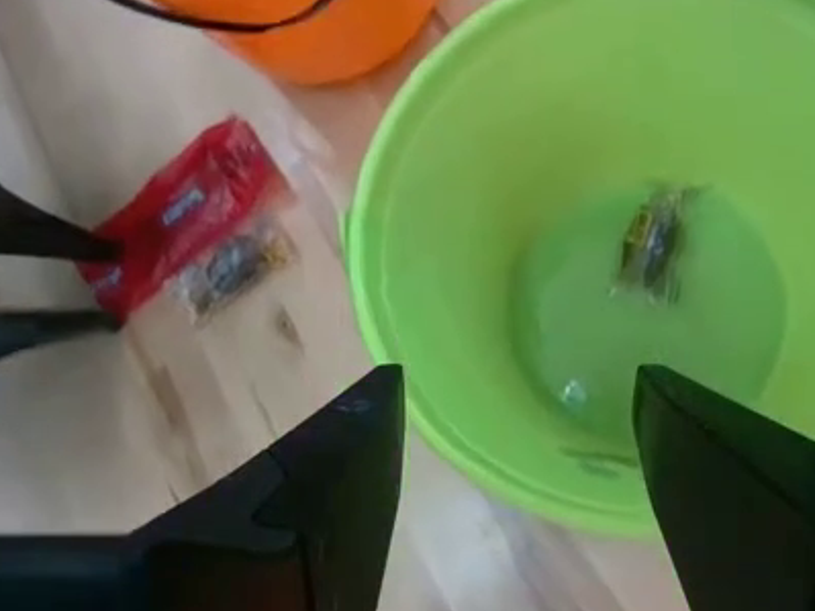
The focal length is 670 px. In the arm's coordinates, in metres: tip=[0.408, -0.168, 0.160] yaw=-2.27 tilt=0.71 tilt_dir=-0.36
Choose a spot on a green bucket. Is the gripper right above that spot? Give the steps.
Green bucket: pixel (687, 68)
Going straight down, the gripper lands at: (599, 452)
Gap right in the picture ≈ 0.036 m
Gap up in the picture ≈ 0.110 m
Picture right, in the arm's axes = (cos(yaw), sin(yaw)) = (cos(-2.27), sin(-2.27)) = (-0.644, -0.765)
Picture up, in the arm's axes = (-sin(yaw), cos(yaw)) = (0.765, -0.644)
Move = gap right × picture right + gap up × picture up = 0.036 × (-0.644, -0.765) + 0.110 × (0.765, -0.644) = (0.061, -0.098) m
Target = tip + move = (0.408, -0.168) + (0.061, -0.098) = (0.469, -0.266) m
Length of the move = √(0.061² + (-0.098)²) = 0.115 m
Lined up (within 0.02 m)? 0.115 ≥ 0.02, so no
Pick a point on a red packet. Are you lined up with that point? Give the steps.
Red packet: pixel (215, 189)
Going straight down, the gripper lands at: (599, 452)
Gap right in the picture ≈ -0.182 m
Gap up in the picture ≈ 0.129 m
Picture right, in the arm's axes = (cos(yaw), sin(yaw)) = (cos(-2.27), sin(-2.27)) = (-0.644, -0.765)
Picture up, in the arm's axes = (-sin(yaw), cos(yaw)) = (0.765, -0.644)
Move = gap right × picture right + gap up × picture up = -0.182 × (-0.644, -0.765) + 0.129 × (0.765, -0.644) = (0.216, 0.056) m
Target = tip + move = (0.408, -0.168) + (0.216, 0.056) = (0.624, -0.112) m
Length of the move = √(0.216² + 0.056²) = 0.223 m
Lined up (within 0.02 m)? 0.223 ≥ 0.02, so no
